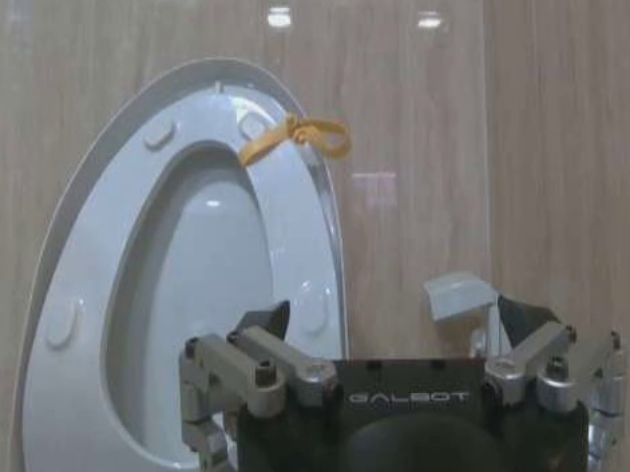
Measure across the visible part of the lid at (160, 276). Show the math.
Physical size ≈ 40.7 cm
Opposite edges: (35, 276), (343, 276)
Apparent size = 343 − 35 = 308 px
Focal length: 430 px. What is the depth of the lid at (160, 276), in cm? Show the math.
Distance from the camera = focal length × physical size ÷ apparent size = 430 × 40.7 ÷ 308 = 56.8 cm
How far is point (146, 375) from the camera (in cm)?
55.5
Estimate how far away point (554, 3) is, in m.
0.624
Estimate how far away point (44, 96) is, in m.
0.879
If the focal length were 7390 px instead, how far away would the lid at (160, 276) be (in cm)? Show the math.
Distance from the camera = focal length × physical size ÷ apparent size = 7390 × 40.7 ÷ 308 = 976.5 cm
